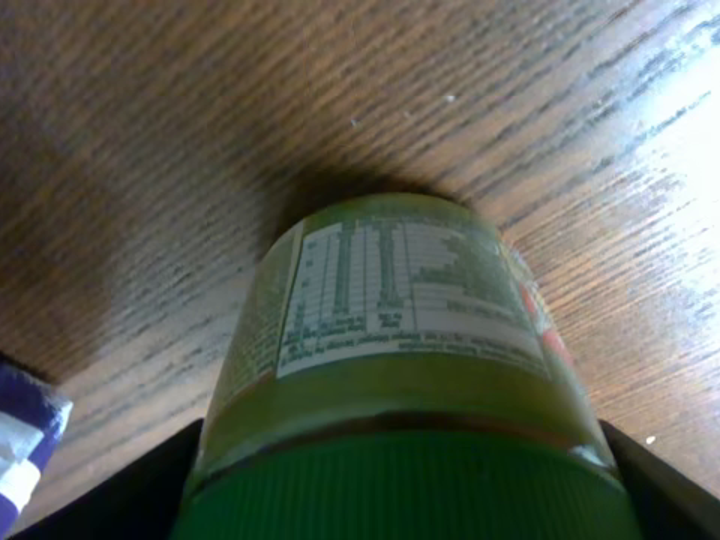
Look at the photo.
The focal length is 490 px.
### What is the depth value of the printed label located at (399, 302)? Reply in plain English.
It's 73 mm away.

### Compare the depth of pixel (611, 492) and pixel (545, 254); which is closer to the camera? Reply in plain English.
The closer one is pixel (611, 492).

### Is pixel (666, 287) nearer the camera than pixel (452, 371), or is it the reverse? Reply in plain English.
Pixel (452, 371) is closer to the camera.

### Roughly how far is pixel (611, 492) from the printed label located at (399, 302) in the actual scene? Reply in plain English.
I'd say 38 mm.

### From the camera, how far is pixel (659, 74)? Reply in plain English.
About 88 mm.

### Could you tell me how far apart pixel (692, 243) and pixel (545, 254) really are? Reply in plain English.
Roughly 35 mm in a straight line.

### What distance is pixel (692, 243) from the camera at? Reply in plain English.
Somewhere near 110 mm.

